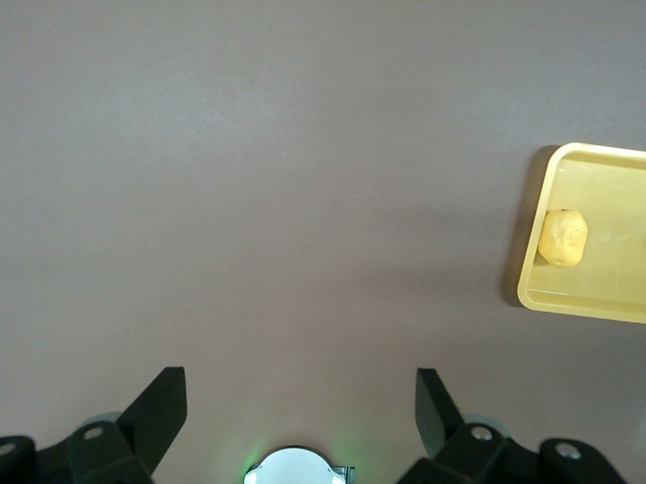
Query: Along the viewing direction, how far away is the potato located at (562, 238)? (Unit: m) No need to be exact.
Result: I'd estimate 0.58 metres.
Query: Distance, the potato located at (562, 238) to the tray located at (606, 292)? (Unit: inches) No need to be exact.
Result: Estimated: 6 inches.
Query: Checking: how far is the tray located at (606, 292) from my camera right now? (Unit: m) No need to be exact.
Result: 0.63 metres or so.
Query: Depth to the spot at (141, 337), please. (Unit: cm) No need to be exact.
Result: Its depth is about 66 centimetres.
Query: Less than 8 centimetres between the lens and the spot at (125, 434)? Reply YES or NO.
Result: NO
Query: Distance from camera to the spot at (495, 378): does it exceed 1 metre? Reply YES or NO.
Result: NO
